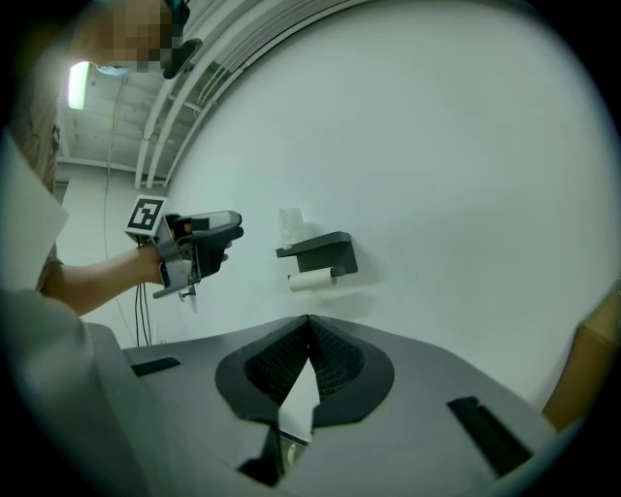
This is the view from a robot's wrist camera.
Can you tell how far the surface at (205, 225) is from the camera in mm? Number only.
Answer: 193
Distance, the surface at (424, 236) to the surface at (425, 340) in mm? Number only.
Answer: 244
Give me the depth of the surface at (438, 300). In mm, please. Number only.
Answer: 251
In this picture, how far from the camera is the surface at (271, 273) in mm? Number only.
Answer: 486
